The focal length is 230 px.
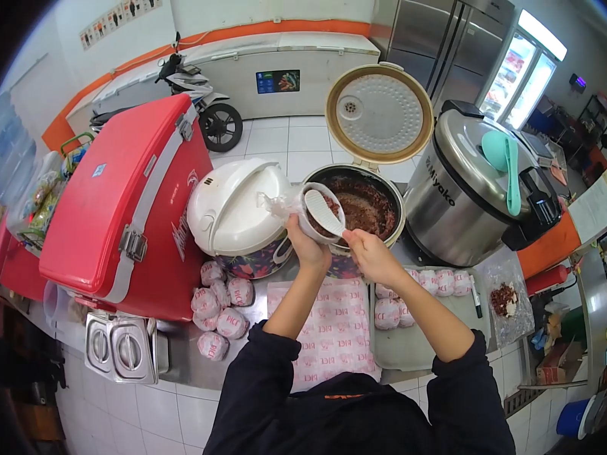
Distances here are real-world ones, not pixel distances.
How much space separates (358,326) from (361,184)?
37.8cm

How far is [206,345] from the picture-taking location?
0.500 m

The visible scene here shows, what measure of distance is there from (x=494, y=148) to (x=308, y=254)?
0.446m

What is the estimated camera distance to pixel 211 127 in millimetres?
1987

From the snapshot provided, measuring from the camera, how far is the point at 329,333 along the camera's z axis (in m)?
0.554

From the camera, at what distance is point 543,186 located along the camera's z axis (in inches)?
12.79

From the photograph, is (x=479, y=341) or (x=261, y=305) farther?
(x=261, y=305)

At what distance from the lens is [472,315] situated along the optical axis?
1.783ft

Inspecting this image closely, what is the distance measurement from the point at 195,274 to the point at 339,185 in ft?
1.514

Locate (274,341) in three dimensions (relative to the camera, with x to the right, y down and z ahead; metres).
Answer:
(-0.048, 0.180, 0.337)

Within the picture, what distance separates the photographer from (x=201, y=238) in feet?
1.457

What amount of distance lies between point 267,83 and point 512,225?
7.465ft

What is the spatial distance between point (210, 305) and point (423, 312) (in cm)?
47.6

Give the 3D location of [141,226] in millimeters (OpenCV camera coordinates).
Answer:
(-286, -6, 336)

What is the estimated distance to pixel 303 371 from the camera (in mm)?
505

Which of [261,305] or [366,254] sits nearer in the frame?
[366,254]

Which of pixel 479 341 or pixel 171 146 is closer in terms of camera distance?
pixel 479 341

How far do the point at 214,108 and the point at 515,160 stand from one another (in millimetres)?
2398

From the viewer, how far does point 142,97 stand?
1.809 m

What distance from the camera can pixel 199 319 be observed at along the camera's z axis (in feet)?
1.752

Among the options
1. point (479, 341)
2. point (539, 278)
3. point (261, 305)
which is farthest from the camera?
point (539, 278)

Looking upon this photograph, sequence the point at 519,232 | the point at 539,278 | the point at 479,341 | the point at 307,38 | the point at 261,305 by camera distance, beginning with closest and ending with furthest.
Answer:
the point at 479,341 < the point at 519,232 < the point at 261,305 < the point at 539,278 < the point at 307,38

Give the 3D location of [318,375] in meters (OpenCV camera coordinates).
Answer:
(0.030, 0.367, 0.494)
